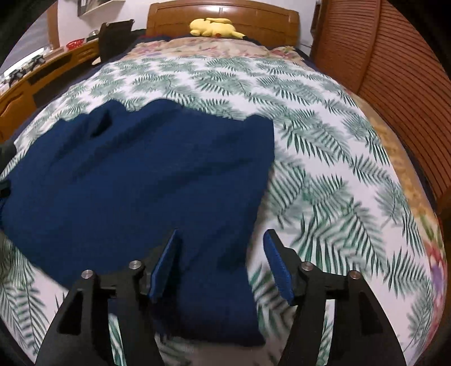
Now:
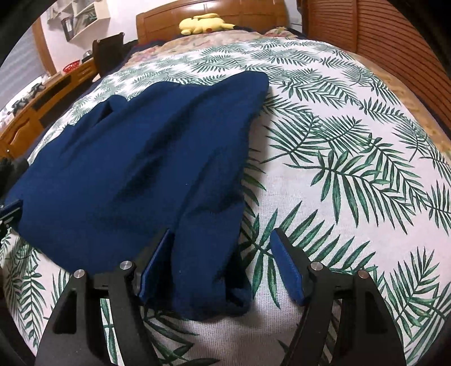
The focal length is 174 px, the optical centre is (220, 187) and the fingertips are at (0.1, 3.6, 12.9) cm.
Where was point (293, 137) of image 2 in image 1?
[283, 198]
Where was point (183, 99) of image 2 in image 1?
[185, 133]
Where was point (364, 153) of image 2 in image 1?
[341, 219]
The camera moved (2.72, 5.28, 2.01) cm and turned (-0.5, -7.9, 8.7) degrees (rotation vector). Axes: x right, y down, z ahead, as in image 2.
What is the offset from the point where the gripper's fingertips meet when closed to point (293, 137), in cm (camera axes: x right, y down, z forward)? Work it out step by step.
In image 1: (283, 198)
Lens distortion: too large to triangulate
Depth ≈ 17.5 cm
Right of the camera ≈ 8.1 cm
Down from the camera ≈ -5.5 cm
Offset = (right, down, depth) - fingertips = (8.1, -5.5, 17.5) - (0.1, 3.6, 12.9) = (8.0, -9.1, 4.6) cm
Between the fingers? no
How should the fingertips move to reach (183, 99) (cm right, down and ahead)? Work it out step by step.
In image 1: (185, 133)
Lens distortion: too large to triangulate
Depth ≈ 23.0 cm
Right of the camera ≈ -5.4 cm
Down from the camera ≈ -13.0 cm
Offset = (right, down, depth) - fingertips = (-5.4, -13.0, 23.0) - (0.1, 3.6, 12.9) = (-5.5, -16.6, 10.1) cm
Between the fingers? no
